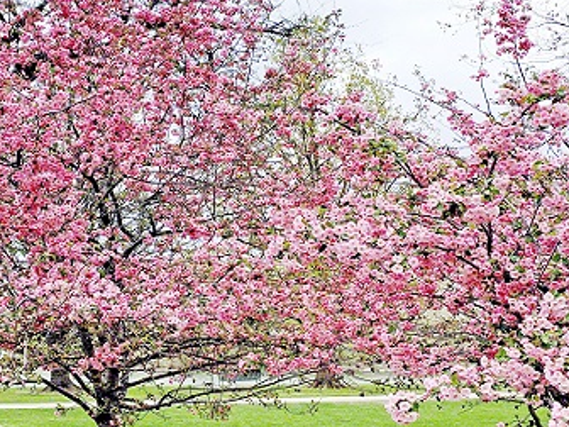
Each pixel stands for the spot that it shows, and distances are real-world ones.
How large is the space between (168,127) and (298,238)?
1.91 metres

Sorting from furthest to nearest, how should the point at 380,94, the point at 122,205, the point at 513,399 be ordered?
the point at 380,94 → the point at 122,205 → the point at 513,399

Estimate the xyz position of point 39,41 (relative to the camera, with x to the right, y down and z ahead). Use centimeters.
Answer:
(-197, -138, 629)

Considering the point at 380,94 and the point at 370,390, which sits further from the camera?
the point at 380,94

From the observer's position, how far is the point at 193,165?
628cm

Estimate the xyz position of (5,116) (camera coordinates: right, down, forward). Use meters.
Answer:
(-1.93, -0.68, 5.42)

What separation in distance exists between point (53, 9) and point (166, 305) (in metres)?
2.83

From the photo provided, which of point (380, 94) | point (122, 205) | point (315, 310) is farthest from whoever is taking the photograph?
point (380, 94)

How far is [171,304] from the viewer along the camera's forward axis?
211 inches

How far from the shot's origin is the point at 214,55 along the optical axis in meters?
7.09

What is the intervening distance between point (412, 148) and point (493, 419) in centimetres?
1152

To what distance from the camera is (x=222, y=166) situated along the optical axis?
642 cm

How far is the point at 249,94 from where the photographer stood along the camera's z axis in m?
6.96

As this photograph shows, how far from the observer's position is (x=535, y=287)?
4619 millimetres

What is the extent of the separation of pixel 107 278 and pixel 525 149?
288 cm

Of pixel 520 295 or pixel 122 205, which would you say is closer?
pixel 520 295

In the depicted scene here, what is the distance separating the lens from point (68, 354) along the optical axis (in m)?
5.51

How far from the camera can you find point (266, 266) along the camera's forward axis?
17.7 ft

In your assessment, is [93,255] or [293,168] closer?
[93,255]

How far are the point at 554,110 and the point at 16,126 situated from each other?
348cm

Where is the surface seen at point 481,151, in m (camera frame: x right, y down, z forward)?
(1.09, -0.35, 4.58)

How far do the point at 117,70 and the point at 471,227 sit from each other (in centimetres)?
311

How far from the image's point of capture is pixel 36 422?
14423 millimetres
